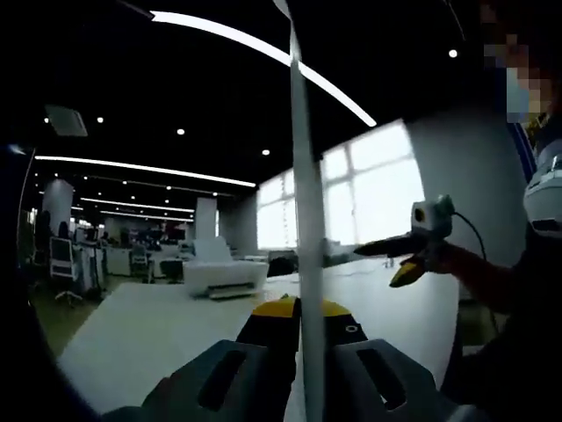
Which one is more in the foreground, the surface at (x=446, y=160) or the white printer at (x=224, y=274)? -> the white printer at (x=224, y=274)
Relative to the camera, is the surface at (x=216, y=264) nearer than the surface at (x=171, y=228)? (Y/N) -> Y
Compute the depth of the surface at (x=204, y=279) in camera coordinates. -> about 0.73 m
